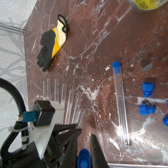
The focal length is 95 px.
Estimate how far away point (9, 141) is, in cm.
14.8
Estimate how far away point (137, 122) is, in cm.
17.5
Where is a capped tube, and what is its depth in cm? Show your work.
Location: (119, 102)
Edges: (116, 62), (126, 148)
Apparent size = √((126 − 116)² + (148 − 62)²) = 87 px
True size ≈ 16.4 cm
Depth = focal length × true size ÷ apparent size = 95 × 16.4 ÷ 87 = 17.9 cm
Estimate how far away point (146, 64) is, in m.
0.160
